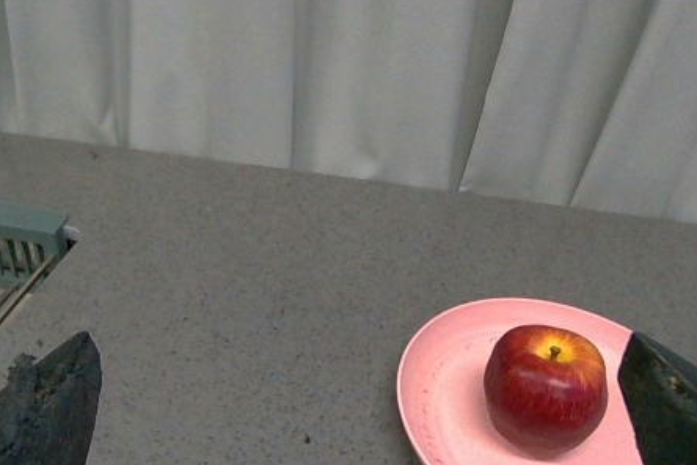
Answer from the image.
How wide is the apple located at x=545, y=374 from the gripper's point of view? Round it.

7 cm

